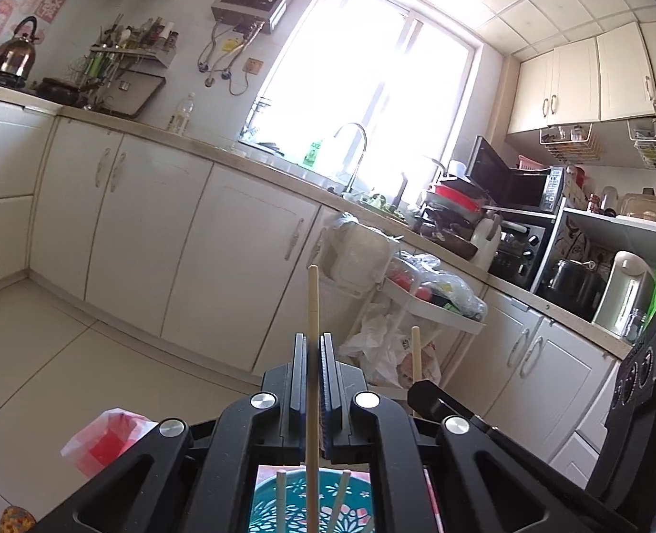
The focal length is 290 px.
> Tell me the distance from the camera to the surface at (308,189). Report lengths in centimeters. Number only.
90.1
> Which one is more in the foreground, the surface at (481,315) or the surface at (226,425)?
surface at (226,425)
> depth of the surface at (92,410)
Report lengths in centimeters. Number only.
55.4
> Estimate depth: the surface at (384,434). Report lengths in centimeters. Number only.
6.5
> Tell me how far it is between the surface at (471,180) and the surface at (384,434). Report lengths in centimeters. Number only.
147.2
